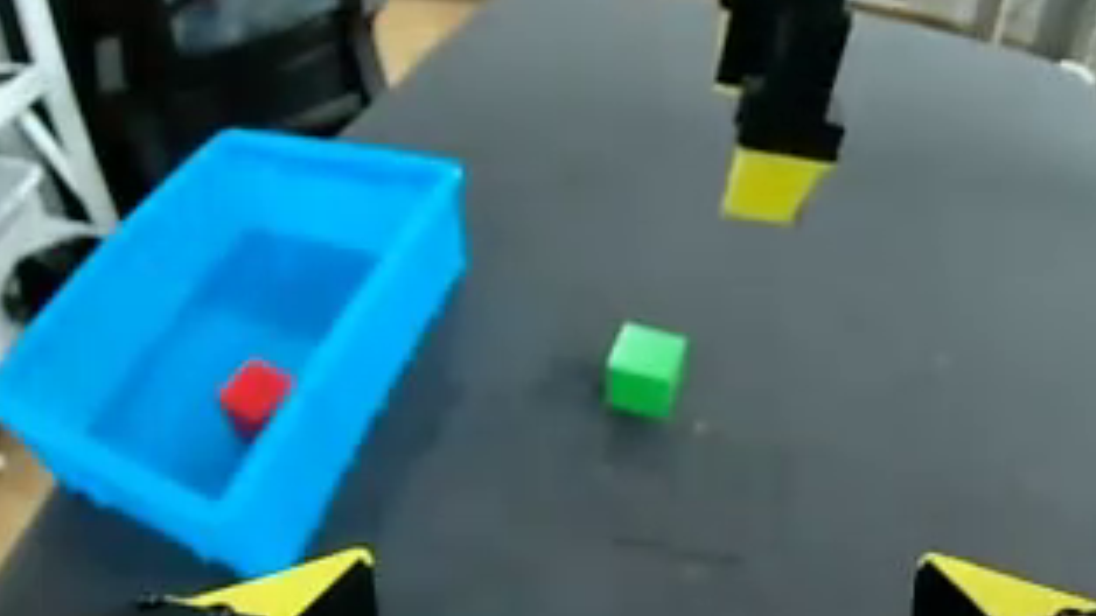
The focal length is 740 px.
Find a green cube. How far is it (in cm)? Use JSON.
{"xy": [649, 355], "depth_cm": 34.4}
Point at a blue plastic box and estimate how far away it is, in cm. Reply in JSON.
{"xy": [306, 257], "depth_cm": 41.6}
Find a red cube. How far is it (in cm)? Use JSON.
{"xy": [257, 390], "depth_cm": 30.6}
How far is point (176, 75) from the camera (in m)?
0.972
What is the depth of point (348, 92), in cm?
120.4
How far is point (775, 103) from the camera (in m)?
0.188
